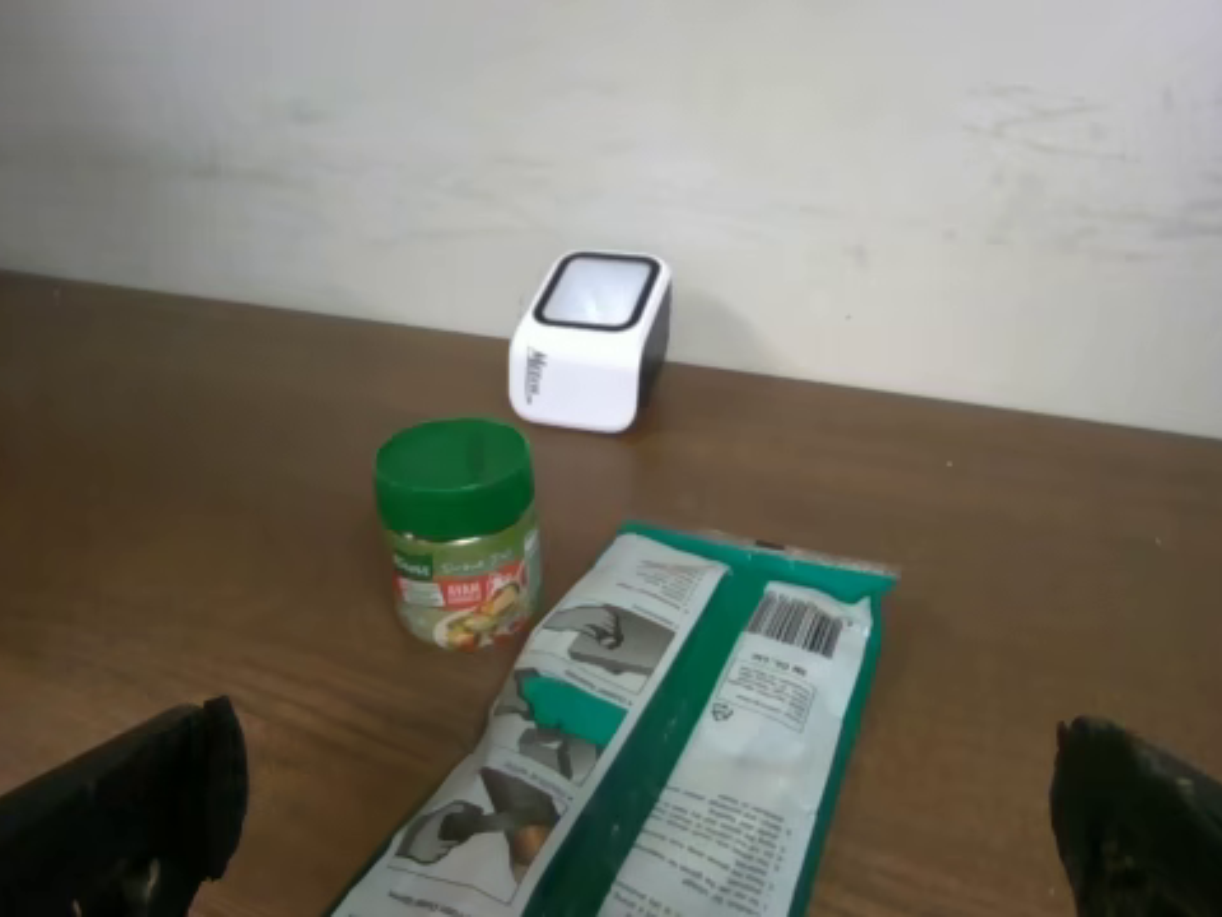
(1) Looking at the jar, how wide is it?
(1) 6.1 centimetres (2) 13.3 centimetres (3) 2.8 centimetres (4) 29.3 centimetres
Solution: (1)
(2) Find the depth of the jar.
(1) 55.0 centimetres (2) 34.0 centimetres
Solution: (2)
